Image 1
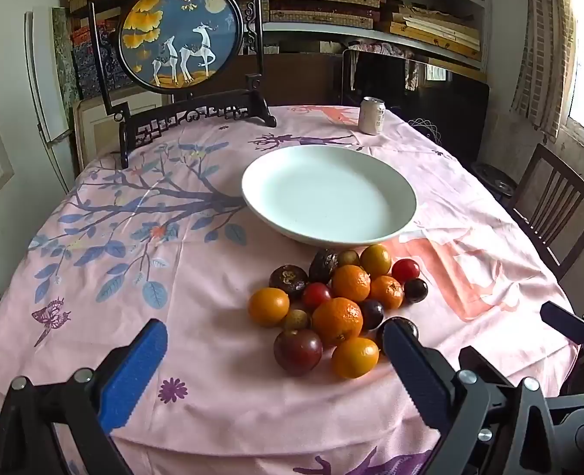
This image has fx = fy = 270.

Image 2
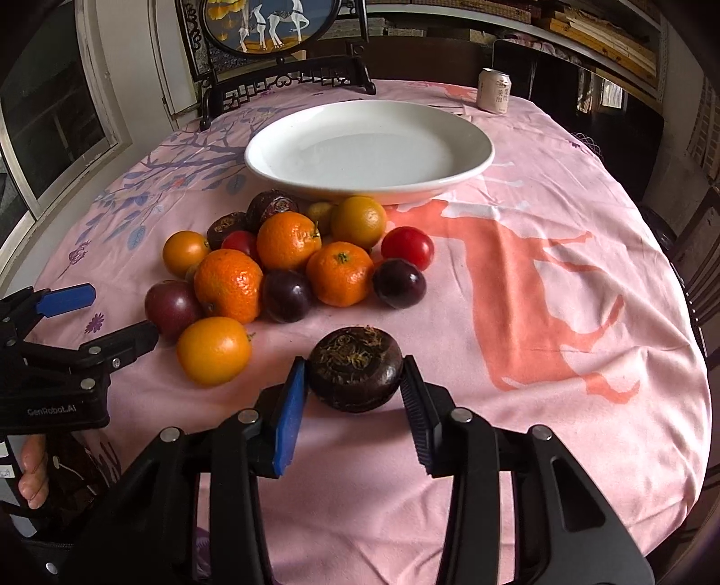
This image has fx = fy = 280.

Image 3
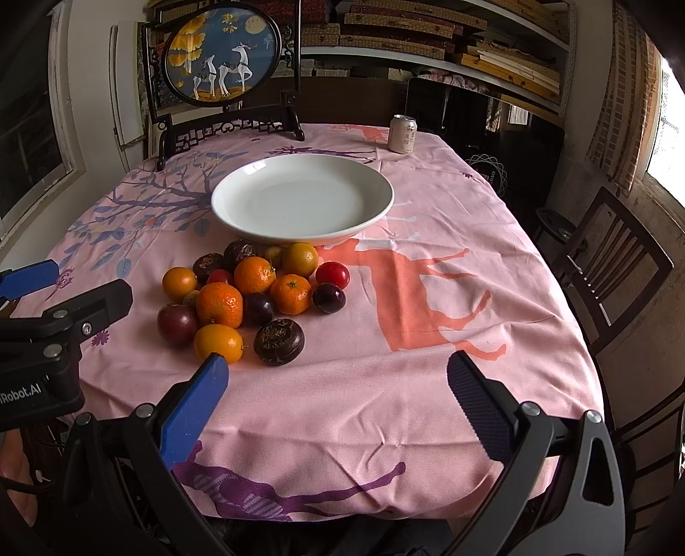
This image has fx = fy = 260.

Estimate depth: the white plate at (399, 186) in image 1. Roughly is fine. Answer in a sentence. The distance between the camera and the white plate at (399, 186) in image 1 comes out to 0.39 m.
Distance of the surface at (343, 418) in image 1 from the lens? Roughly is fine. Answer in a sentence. The surface at (343, 418) in image 1 lies at roughly 0.16 m from the camera.
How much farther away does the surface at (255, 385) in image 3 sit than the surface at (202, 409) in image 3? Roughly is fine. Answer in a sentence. The front-to-back separation from the surface at (202, 409) in image 3 back to the surface at (255, 385) in image 3 is 0.10 m.
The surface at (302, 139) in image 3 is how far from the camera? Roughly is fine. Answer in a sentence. In camera coordinates, the surface at (302, 139) in image 3 has a depth of 0.61 m.
